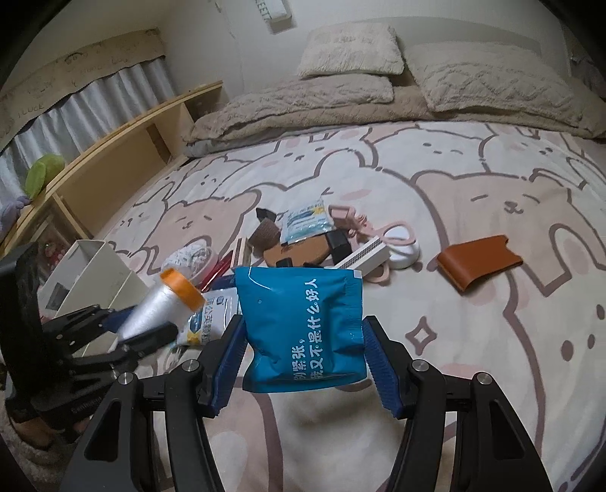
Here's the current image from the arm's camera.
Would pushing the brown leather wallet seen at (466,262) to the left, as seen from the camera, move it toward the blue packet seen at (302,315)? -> Yes.
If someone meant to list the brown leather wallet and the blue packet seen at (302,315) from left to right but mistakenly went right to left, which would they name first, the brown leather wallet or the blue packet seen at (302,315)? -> The brown leather wallet.
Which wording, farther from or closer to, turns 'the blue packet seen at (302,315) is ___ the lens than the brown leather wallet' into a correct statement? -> Closer to.
